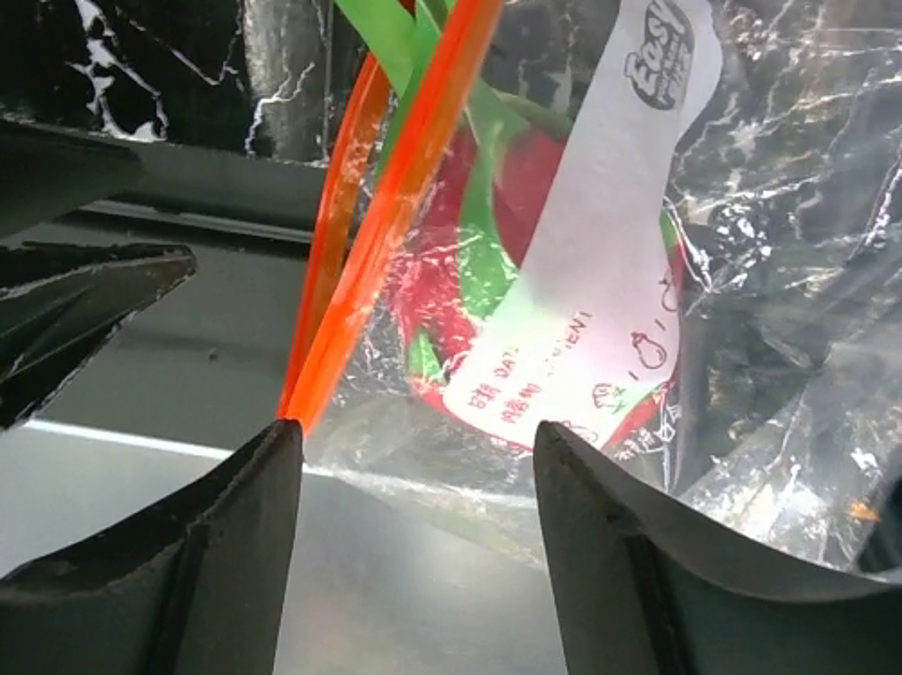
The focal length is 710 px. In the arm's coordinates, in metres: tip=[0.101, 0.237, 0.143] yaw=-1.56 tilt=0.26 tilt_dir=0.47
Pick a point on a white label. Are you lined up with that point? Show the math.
White label: pixel (607, 233)
Going straight down, the gripper lands at: (439, 311)
Offset right in the picture ≈ 0.041 m
Offset up in the picture ≈ 0.025 m
Picture right, in the arm's axes = (cos(yaw), sin(yaw)) = (cos(-1.56), sin(-1.56)) = (0.011, -1.000)
Picture up, in the arm's axes = (-sin(yaw), cos(yaw)) = (1.000, 0.011)
Move = offset right × picture right + offset up × picture up = 0.041 × (0.011, -1.000) + 0.025 × (1.000, 0.011) = (0.025, -0.041) m
Target = tip + move = (0.101, 0.237) + (0.025, -0.041) = (0.126, 0.196) m
Length of the move = √(0.025² + (-0.041)²) = 0.048 m
Lined up (within 0.02 m)? 0.048 ≥ 0.02, so no
